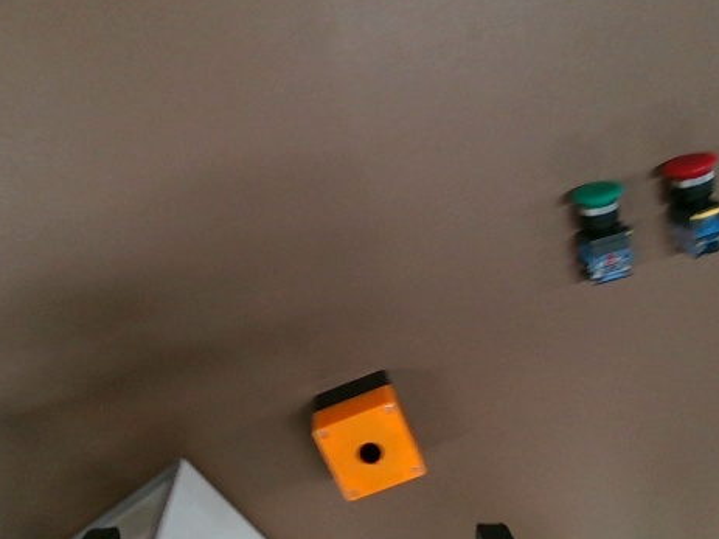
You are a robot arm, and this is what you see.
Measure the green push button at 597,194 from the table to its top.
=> It's 1.2 in tall.
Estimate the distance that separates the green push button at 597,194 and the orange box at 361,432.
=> Just about 10.6 in.
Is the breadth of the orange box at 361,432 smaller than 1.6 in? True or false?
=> False.
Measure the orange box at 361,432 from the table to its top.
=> Its top is 2.5 in up.
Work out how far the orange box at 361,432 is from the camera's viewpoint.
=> Roughly 19.7 in from the viewpoint.
